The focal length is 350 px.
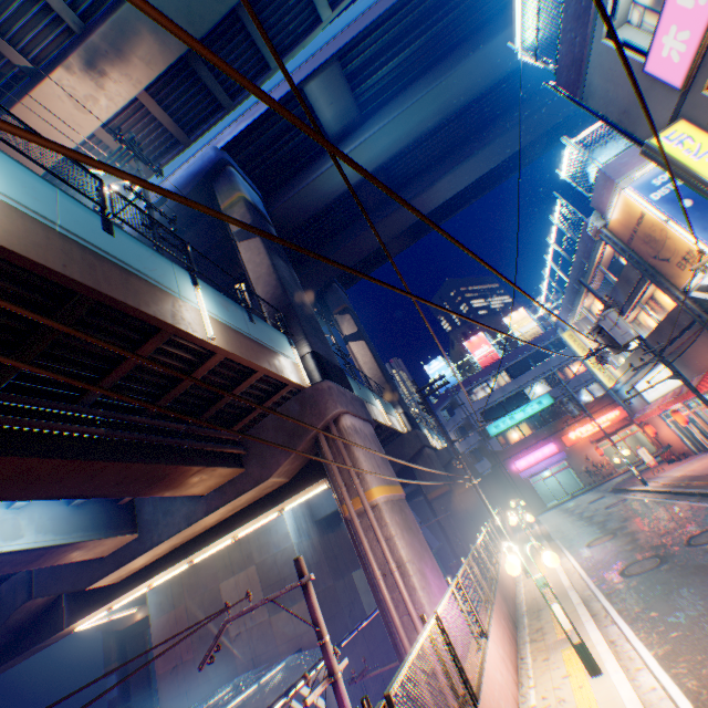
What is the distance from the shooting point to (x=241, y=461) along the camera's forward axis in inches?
520

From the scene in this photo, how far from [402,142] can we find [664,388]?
2287 cm

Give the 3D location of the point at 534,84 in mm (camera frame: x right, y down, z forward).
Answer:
(13197, -19654, 25828)

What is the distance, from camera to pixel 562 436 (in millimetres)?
37656

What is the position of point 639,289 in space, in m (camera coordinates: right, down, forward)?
(14.53, -3.29, 17.98)

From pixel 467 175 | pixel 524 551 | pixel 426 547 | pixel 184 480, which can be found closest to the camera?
pixel 184 480

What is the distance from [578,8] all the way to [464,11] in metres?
15.9

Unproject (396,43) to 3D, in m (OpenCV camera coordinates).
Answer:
(2.47, -17.97, 20.50)

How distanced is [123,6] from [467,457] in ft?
147

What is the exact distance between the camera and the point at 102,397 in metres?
9.09

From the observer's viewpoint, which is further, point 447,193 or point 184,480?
point 447,193

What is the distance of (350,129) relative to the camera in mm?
22859

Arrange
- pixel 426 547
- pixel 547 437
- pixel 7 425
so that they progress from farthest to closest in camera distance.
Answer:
pixel 547 437, pixel 426 547, pixel 7 425

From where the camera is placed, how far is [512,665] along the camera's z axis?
7.76 m

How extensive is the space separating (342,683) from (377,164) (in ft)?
85.7

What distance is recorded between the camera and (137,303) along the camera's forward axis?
739 centimetres

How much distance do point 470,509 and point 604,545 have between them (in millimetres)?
21679

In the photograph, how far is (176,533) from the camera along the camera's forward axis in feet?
43.9

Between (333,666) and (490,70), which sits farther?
(490,70)

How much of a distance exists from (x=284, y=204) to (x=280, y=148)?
324 centimetres

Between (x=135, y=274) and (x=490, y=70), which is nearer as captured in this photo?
(x=135, y=274)

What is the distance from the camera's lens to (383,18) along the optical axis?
19.0 m

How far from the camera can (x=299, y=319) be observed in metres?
15.3
